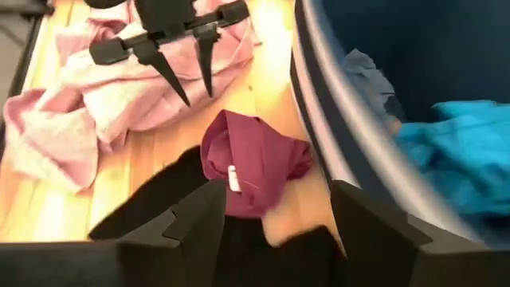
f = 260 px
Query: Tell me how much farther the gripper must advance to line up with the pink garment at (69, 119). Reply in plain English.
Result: The pink garment at (69, 119) is 26.1 cm ahead.
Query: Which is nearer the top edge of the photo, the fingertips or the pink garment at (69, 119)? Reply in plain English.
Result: The pink garment at (69, 119) is nearer the top of the photo than the fingertips.
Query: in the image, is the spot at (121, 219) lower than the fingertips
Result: Yes.
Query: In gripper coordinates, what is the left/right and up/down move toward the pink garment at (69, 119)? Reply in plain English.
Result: Move 27.9 cm left and 3.8 cm down.
